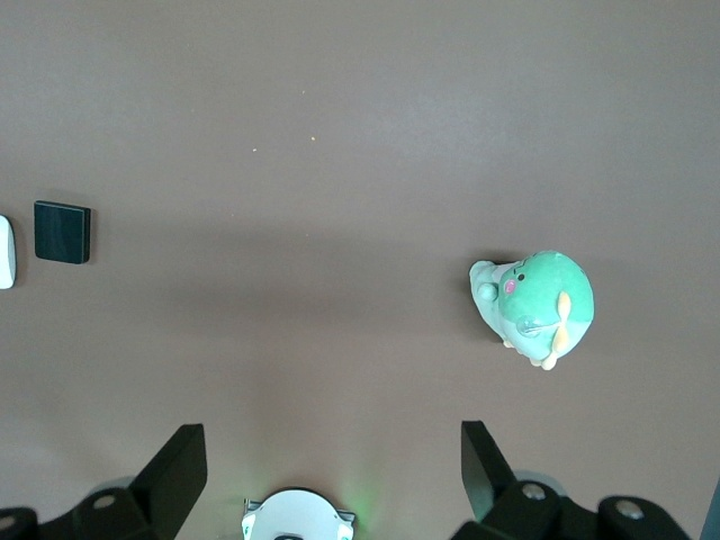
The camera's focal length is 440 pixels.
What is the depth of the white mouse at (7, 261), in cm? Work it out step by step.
Physical size ~ 10.2 cm
Edge pixels: (7, 221), (7, 288)
Size in the image = 288 - 221 = 67 px
Depth = focal length * physical size / size in the image = 440 * 10.2 / 67 = 67.0 cm
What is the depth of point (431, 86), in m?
0.577
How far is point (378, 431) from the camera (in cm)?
69.7
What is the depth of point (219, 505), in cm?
74.0
